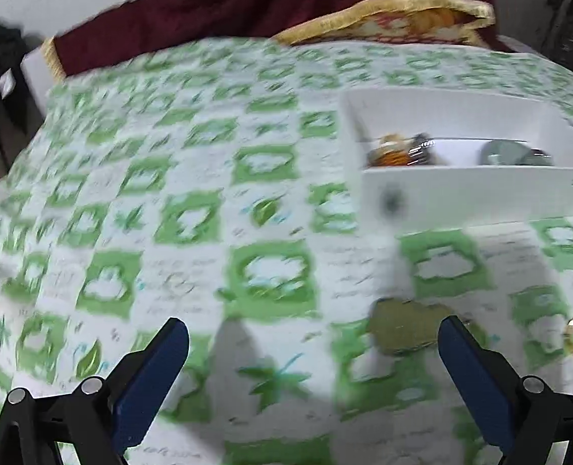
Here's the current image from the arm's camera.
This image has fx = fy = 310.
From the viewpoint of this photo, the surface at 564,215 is 15.0 cm away.
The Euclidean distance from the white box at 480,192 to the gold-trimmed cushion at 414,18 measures 40.5 cm.
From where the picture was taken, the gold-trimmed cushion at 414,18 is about 37.2 cm away.
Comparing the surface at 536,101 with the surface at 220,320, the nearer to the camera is the surface at 220,320.
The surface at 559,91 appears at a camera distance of 28.6 cm.
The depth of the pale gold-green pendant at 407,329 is 12.5 cm.
